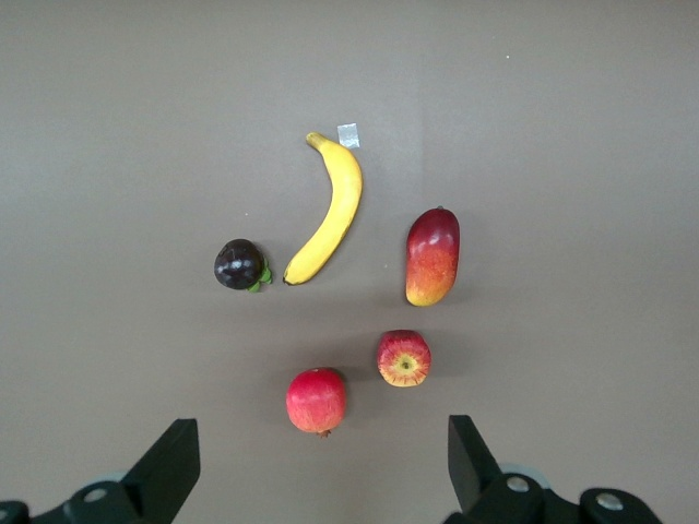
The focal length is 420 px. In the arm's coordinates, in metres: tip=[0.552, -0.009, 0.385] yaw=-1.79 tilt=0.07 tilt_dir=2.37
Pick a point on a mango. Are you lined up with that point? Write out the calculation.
Mango: at (434, 257)
Going straight down, the gripper lands at: (357, 268)
Error right in the picture ≈ 0.092 m
Error up in the picture ≈ 0.021 m
Picture right, in the arm's axes = (cos(yaw), sin(yaw)) = (cos(-1.79), sin(-1.79)) = (-0.217, -0.976)
Picture up, in the arm's axes = (-sin(yaw), cos(yaw)) = (0.976, -0.217)
Move = error right * picture right + error up * picture up = 0.092 * (-0.217, -0.976) + 0.021 * (0.976, -0.217) = (0.001, -0.094) m
New position = tip + move = (0.552, -0.009) + (0.001, -0.094) = (0.553, -0.103) m
Length of the move = sqrt(0.001^2 + (-0.094)^2) = 0.094 m
Lined up (within 0.02 m)? 0.094 >= 0.02, so no
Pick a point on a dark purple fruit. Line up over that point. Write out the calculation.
Dark purple fruit: at (238, 265)
Going straight down, the gripper lands at: (357, 268)
Error right in the picture ≈ -0.139 m
Error up in the picture ≈ 0.015 m
Picture right, in the arm's axes = (cos(yaw), sin(yaw)) = (cos(-1.79), sin(-1.79)) = (-0.217, -0.976)
Picture up, in the arm's axes = (-sin(yaw), cos(yaw)) = (0.976, -0.217)
Move = error right * picture right + error up * picture up = -0.139 * (-0.217, -0.976) + 0.015 * (0.976, -0.217) = (0.045, 0.132) m
New position = tip + move = (0.552, -0.009) + (0.045, 0.132) = (0.597, 0.123) m
Length of the move = sqrt(0.045^2 + 0.132^2) = 0.139 m
Already lined up (within 0.02 m)? 0.139 >= 0.02, so no
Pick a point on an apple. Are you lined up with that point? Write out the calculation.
Apple: at (404, 358)
Going straight down, the gripper lands at: (357, 268)
Error right in the picture ≈ 0.057 m
Error up in the picture ≈ -0.101 m
Picture right, in the arm's axes = (cos(yaw), sin(yaw)) = (cos(-1.79), sin(-1.79)) = (-0.217, -0.976)
Picture up, in the arm's axes = (-sin(yaw), cos(yaw)) = (0.976, -0.217)
Move = error right * picture right + error up * picture up = 0.057 * (-0.217, -0.976) + (-0.101) * (0.976, -0.217) = (-0.111, -0.034) m
New position = tip + move = (0.552, -0.009) + (-0.111, -0.034) = (0.441, -0.043) m
Length of the move = sqrt((-0.111)^2 + (-0.034)^2) = 0.116 m
Lined up (within 0.02 m)? 0.116 >= 0.02, so no
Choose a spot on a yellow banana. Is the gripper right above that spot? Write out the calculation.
Yellow banana: at (330, 211)
Going straight down, the gripper lands at: (357, 268)
Error right in the picture ≈ -0.030 m
Error up in the picture ≈ 0.076 m
Picture right, in the arm's axes = (cos(yaw), sin(yaw)) = (cos(-1.79), sin(-1.79)) = (-0.217, -0.976)
Picture up, in the arm's axes = (-sin(yaw), cos(yaw)) = (0.976, -0.217)
Move = error right * picture right + error up * picture up = -0.030 * (-0.217, -0.976) + 0.076 * (0.976, -0.217) = (0.081, 0.013) m
New position = tip + move = (0.552, -0.009) + (0.081, 0.013) = (0.633, 0.004) m
Length of the move = sqrt(0.081^2 + 0.013^2) = 0.082 m
Lined up (within 0.02 m)? 0.082 >= 0.02, so no
